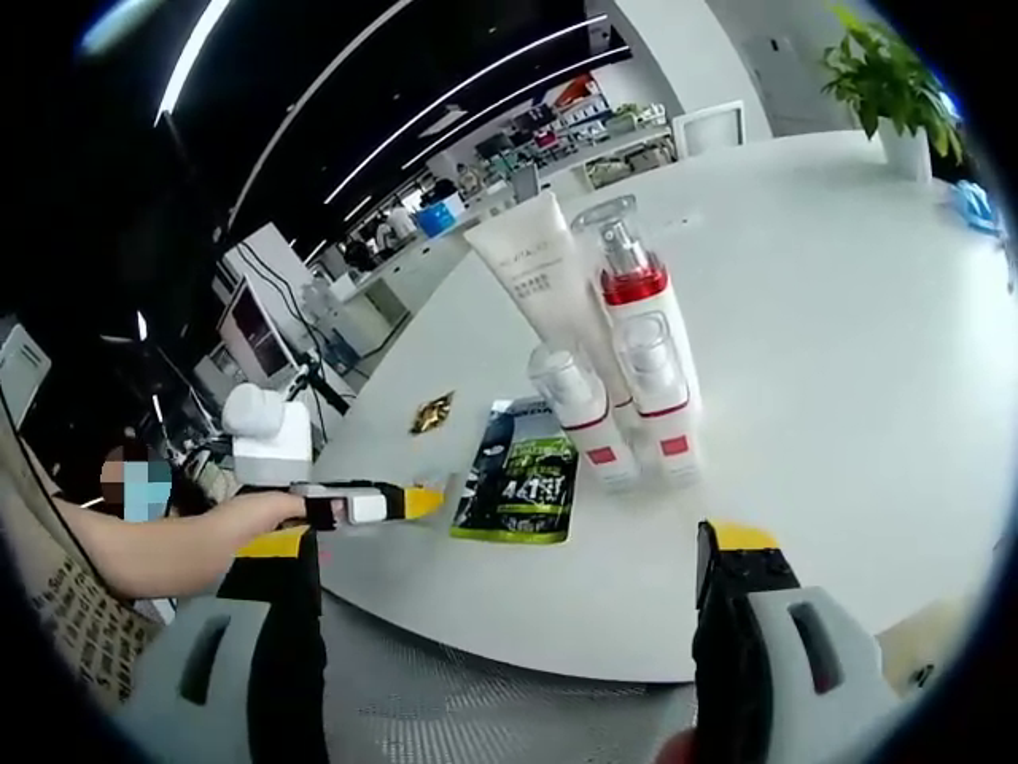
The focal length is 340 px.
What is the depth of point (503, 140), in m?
4.126
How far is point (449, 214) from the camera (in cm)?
265.5
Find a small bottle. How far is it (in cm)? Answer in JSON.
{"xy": [563, 378], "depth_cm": 16.1}
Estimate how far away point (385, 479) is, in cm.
39.6
